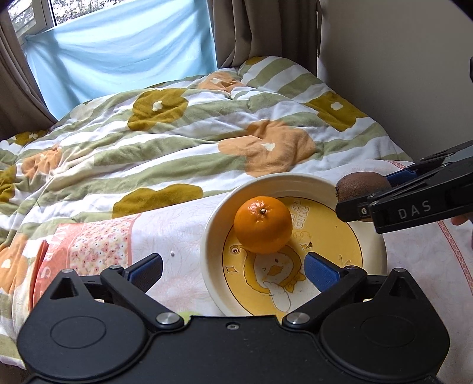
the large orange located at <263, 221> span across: 5.8 cm
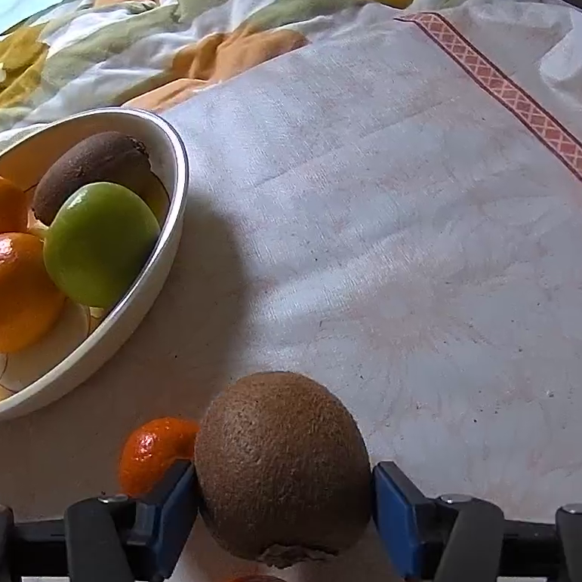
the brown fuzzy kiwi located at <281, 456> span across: 4.1 cm
